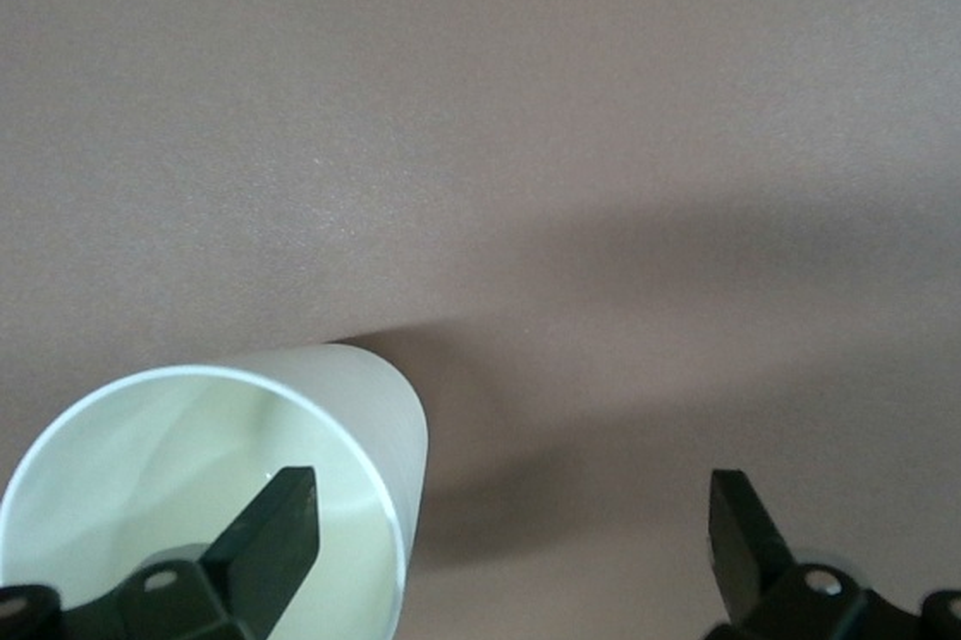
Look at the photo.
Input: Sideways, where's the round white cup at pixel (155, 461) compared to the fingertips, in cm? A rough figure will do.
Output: 9 cm to the left
